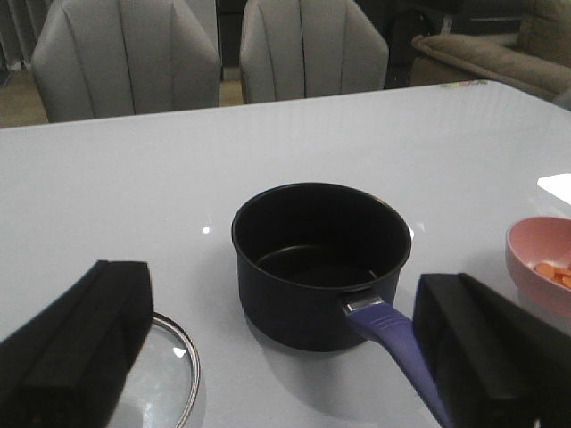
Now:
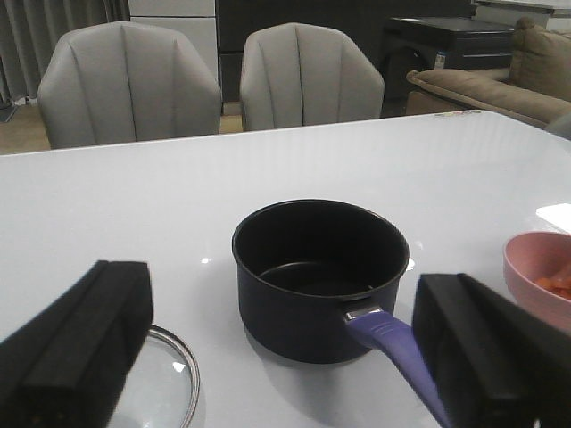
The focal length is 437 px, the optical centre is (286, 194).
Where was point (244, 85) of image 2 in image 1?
[244, 51]
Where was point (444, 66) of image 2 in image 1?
[451, 31]
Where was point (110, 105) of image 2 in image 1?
[106, 73]
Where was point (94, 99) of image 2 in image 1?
[89, 67]
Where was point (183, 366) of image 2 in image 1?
[183, 352]
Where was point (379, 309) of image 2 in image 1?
[380, 301]
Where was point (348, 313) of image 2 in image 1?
[348, 304]
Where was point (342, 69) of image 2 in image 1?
[345, 35]
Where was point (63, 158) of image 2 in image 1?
[59, 132]
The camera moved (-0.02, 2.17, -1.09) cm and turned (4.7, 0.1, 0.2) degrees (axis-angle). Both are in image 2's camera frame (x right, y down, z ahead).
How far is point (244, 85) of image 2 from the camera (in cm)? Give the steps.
Same point in image 1: (244, 51)
Lens distortion: small
Without the rotation = (244, 51) rotated by (-4.7, -0.1, -0.2) degrees = (244, 90)
Disparity in y = 90 − 85 = 5 px, too small to triangulate
Depth by eye ≈ 125.3 cm
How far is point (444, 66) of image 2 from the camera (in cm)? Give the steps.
Same point in image 1: (451, 31)
Lens distortion: small
Without the rotation = (451, 31) rotated by (-4.7, -0.1, -0.2) degrees = (445, 70)
Disparity in y = 70 − 66 = 4 px, too small to triangulate
Depth by eye ≈ 192.9 cm
